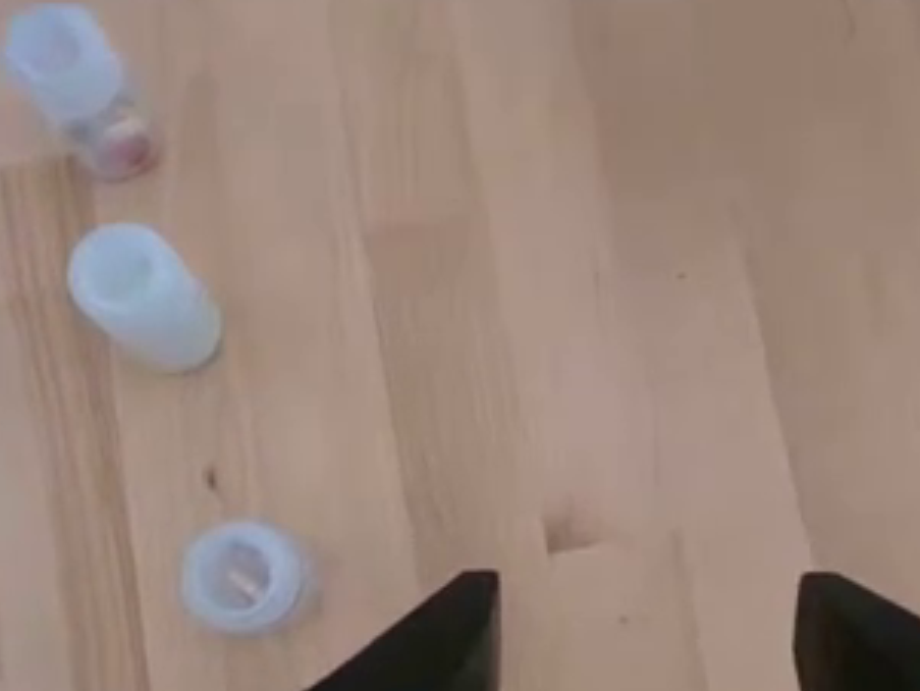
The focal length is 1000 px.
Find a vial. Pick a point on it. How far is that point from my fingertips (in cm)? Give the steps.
Where the fingertips would meet: at (662, 625), depth ~ 10.9 cm
Vial: at (62, 59), depth ~ 30.7 cm
Ahead = object depth - fingertip depth = 30.7 - 10.9 = 19.8 cm
Right of the fingertips ~ -16.7 cm
Down from the fingertips ~ -14.2 cm
Straight-line distance = sqrt(ahead**2 + right**2 + down**2) = sqrt(19.8**2 + (-16.7)**2 + (-14.2)**2) = 29.5 cm
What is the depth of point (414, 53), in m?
0.38
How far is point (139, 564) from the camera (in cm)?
34.0
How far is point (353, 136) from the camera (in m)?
0.38
